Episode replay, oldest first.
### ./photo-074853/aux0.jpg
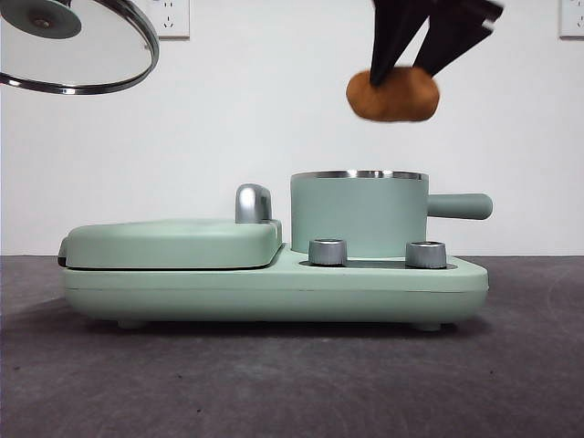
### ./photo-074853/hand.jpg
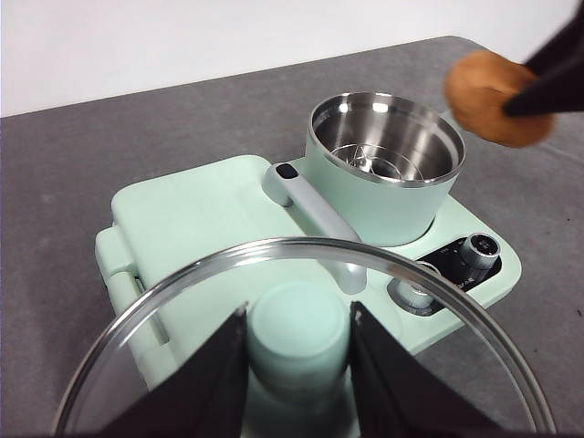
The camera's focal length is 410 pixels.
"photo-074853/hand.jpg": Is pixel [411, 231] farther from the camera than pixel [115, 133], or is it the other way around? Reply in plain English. Of pixel [411, 231] and pixel [115, 133], the one with the larger depth is pixel [115, 133].
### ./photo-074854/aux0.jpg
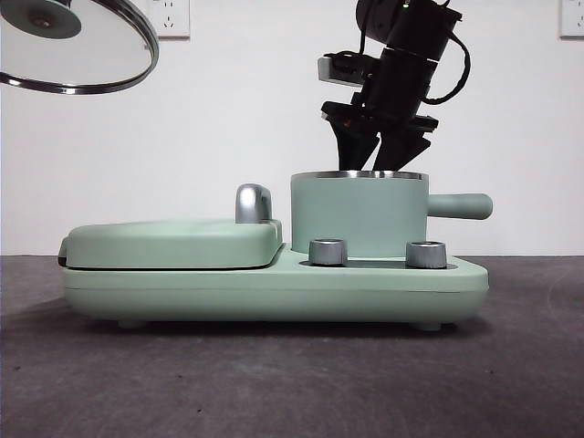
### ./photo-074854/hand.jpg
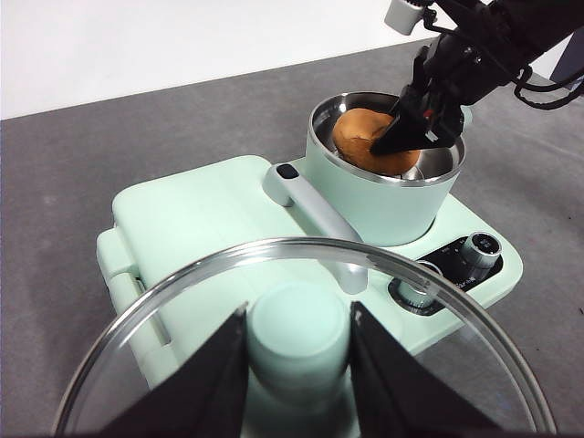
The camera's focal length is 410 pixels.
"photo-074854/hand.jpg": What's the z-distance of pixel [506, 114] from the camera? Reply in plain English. The estimated depth of pixel [506, 114] from the camera is 30.0 in.
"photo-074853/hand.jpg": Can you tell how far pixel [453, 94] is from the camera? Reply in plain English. Seen from the camera, pixel [453, 94] lies at a depth of 9.1 in.
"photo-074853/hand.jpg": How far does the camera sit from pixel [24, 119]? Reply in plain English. From where the picture was taken, pixel [24, 119] is about 23.3 in away.
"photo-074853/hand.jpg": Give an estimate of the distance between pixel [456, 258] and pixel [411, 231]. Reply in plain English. The vector from pixel [456, 258] to pixel [411, 231] has a length of 2.1 in.
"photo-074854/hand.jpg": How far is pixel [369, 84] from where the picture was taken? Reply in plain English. By my estimate, pixel [369, 84] is 30.8 in from the camera.
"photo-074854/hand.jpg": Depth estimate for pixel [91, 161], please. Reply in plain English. Pixel [91, 161] sits 21.4 in from the camera.
